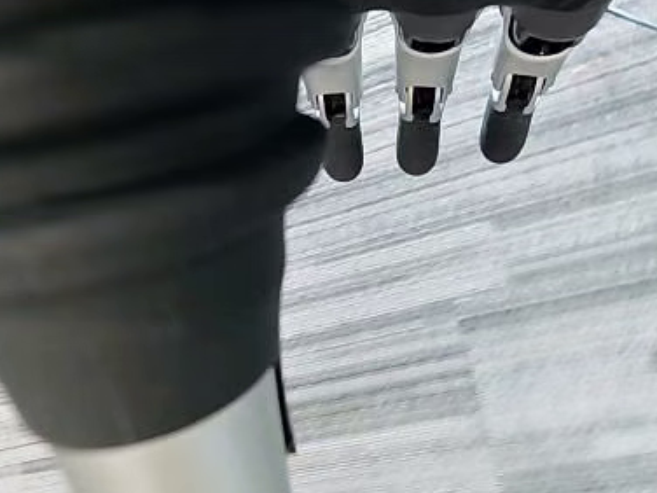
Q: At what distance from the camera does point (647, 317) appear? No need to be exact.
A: approx. 51 centimeters
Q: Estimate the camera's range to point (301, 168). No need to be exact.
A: approx. 7 centimeters
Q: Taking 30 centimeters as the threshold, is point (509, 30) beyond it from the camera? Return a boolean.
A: false
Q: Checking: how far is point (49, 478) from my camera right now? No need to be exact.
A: approx. 75 centimeters
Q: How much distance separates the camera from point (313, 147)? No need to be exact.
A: approx. 7 centimeters
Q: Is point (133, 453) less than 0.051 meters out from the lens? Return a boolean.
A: false
